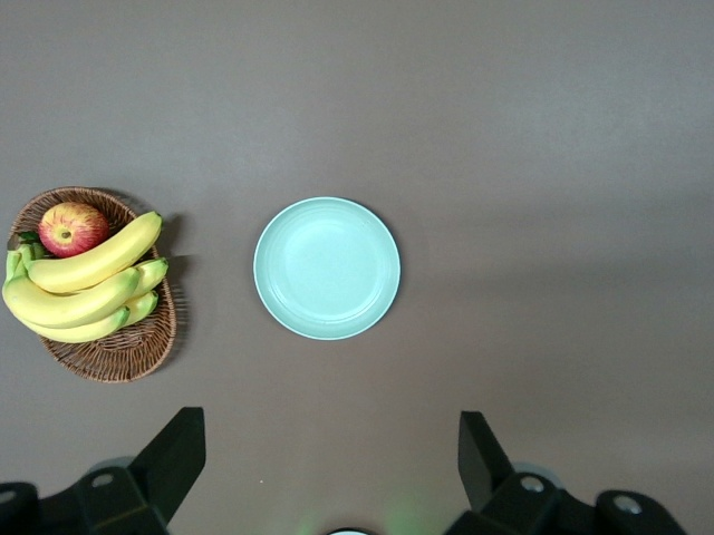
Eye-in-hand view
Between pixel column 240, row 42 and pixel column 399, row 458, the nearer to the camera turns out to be pixel column 240, row 42.
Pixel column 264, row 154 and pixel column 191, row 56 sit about 153 mm from each other.
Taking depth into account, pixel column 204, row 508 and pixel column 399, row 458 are 330 mm apart.
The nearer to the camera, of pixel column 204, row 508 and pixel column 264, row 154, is pixel column 264, row 154.
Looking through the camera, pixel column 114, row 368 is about 627 mm away.
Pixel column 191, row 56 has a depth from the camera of 554 mm.
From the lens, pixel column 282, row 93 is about 562 mm away.
